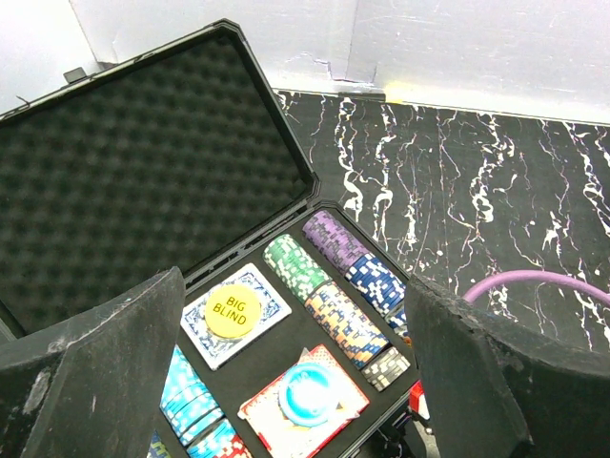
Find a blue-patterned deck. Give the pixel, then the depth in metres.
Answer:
(269, 298), 0.397 metres

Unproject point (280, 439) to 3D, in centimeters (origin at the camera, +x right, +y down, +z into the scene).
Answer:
(-2.0, 17.0, 33.1)

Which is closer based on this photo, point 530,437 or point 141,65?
point 530,437

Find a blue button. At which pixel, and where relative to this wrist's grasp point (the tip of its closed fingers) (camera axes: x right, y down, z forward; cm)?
(311, 396), offset (1.0, 11.7, 18.5)

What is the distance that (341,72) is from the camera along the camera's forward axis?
0.633 metres

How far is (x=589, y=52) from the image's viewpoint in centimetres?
56.8

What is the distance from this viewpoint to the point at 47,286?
1.213 feet

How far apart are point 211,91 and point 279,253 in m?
0.186

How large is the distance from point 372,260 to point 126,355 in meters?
0.331

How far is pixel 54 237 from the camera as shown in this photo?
0.373 m

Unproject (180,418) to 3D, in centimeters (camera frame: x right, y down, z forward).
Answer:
(-10.1, 15.4, 33.0)

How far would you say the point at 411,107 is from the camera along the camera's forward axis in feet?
2.071

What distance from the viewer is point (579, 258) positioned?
50.4cm

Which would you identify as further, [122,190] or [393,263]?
[393,263]

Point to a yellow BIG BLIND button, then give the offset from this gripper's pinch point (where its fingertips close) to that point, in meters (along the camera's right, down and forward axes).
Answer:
(233, 311), offset (-0.060, 0.056, 0.223)

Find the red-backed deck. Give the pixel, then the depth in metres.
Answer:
(263, 412), 0.341 metres

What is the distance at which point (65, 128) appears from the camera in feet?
1.223

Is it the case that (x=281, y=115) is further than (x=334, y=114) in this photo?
No

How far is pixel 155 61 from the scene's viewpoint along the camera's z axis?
405 millimetres

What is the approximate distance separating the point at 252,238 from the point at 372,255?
12.6 cm
